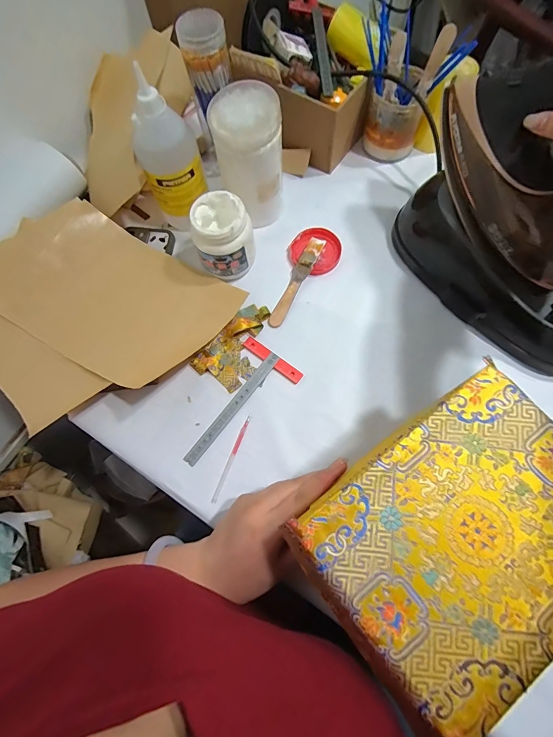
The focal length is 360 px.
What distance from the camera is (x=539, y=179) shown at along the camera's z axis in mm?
358

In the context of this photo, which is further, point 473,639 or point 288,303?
point 288,303

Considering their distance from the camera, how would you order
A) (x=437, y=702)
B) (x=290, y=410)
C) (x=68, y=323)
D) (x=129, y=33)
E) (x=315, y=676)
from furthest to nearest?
(x=129, y=33), (x=68, y=323), (x=290, y=410), (x=315, y=676), (x=437, y=702)

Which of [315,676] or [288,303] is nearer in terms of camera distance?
[315,676]

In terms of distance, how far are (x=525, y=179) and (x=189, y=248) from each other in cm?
41.7

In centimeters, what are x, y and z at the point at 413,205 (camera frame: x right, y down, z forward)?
(17.9, -21.3, 46.9)

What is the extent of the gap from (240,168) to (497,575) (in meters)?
0.462

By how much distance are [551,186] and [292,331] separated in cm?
30.9

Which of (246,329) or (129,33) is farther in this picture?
(129,33)

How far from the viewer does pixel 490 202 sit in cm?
37.5

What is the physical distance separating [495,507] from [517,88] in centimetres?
37.3

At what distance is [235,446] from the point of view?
17.04 inches

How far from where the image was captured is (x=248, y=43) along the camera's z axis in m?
0.492

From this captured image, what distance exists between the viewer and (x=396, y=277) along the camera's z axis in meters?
0.491

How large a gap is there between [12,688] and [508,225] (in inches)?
21.07

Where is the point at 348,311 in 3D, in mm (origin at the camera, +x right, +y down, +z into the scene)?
(97, -76, 484)

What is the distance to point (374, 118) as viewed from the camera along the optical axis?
1.704ft

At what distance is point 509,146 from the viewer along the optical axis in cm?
35.8

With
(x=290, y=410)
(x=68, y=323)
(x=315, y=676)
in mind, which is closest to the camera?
(x=315, y=676)

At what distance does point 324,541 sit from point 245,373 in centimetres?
26.2

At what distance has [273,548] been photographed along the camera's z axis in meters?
0.308

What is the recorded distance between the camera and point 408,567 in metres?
0.223

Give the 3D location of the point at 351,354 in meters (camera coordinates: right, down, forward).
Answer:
(0.097, -0.018, 0.464)
